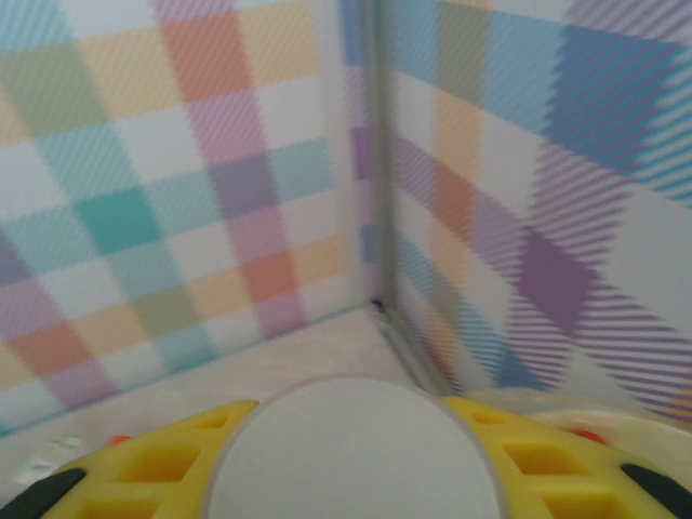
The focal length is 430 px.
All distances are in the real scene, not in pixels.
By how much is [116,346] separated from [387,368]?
1.458ft

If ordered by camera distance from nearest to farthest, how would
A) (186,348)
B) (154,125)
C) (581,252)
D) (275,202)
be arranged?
(581,252), (154,125), (275,202), (186,348)

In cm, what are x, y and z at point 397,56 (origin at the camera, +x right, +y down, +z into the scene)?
(7.2, -26.1, 54.0)

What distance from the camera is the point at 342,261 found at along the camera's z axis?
2.510ft

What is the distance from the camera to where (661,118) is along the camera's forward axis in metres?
0.27

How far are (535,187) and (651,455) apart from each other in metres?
0.23

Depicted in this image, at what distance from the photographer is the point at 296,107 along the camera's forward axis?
0.58 m

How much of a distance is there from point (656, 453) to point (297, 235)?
528mm

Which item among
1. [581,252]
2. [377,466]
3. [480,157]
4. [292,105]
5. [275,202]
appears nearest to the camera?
[377,466]

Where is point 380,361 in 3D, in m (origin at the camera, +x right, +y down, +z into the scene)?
(0.066, 0.170, 0.716)

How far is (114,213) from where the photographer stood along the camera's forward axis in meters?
0.57

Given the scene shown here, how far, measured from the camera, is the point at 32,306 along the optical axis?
0.59m

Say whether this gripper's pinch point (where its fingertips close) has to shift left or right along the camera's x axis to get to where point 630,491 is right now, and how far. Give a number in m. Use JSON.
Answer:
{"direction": "right", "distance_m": 0.037}

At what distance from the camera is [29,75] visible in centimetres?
45.0

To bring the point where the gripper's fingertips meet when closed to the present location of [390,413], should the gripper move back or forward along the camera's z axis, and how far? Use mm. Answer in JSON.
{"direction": "back", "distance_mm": 28}

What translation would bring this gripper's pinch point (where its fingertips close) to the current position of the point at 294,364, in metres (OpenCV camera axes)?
(-0.081, 0.143, 0.636)

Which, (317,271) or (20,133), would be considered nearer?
(20,133)

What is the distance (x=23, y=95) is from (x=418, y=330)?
665mm

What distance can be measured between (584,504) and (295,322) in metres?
0.76

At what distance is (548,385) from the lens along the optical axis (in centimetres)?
46.4

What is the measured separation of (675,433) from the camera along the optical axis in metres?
0.28

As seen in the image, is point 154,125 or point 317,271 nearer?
point 154,125

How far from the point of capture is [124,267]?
61.5 cm

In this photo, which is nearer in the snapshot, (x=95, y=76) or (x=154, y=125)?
(x=95, y=76)

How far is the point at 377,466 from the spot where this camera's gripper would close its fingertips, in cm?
3.6

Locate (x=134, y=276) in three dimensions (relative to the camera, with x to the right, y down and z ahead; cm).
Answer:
(-30.7, 2.3, 62.9)

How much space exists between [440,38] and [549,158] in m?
0.19
